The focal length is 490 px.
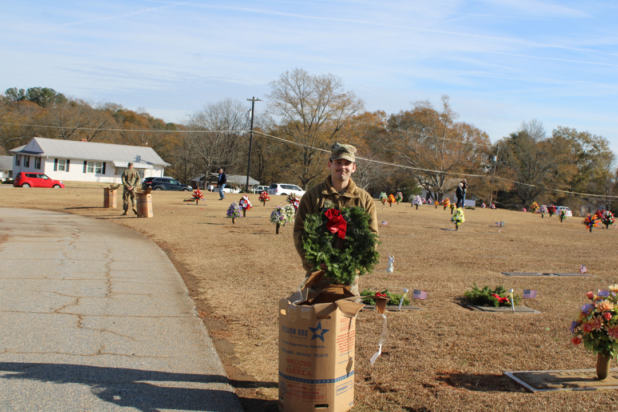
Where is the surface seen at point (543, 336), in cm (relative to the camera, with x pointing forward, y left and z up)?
(547, -263, -146)

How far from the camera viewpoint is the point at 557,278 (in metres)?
9.58

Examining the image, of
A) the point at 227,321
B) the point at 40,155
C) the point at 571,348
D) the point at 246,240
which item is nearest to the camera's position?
the point at 571,348

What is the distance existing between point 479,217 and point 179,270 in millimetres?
24856

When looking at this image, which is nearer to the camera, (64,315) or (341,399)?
(341,399)

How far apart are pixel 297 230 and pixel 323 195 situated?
35 cm

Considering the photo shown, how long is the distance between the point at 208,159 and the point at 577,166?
55236mm

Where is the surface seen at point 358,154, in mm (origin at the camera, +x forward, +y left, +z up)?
(69375, -7033, 7358)

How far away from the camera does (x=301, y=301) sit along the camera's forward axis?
3.49 m

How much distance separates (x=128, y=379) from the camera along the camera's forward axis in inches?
155

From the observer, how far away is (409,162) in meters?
70.2

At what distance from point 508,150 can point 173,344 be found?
76.7 m

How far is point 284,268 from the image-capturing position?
9617 millimetres

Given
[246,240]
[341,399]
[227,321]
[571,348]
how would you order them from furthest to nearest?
1. [246,240]
2. [227,321]
3. [571,348]
4. [341,399]

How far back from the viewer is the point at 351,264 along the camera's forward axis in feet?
12.2

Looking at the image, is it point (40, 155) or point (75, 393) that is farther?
point (40, 155)

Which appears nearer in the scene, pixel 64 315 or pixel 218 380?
pixel 218 380

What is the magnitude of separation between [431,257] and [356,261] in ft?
28.8

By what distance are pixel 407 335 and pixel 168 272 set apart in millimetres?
4905

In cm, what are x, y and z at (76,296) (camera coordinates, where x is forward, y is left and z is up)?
(656, 312, -121)

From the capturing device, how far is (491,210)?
4406 cm

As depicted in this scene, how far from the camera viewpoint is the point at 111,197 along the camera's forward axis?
21.9m

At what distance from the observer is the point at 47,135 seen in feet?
233
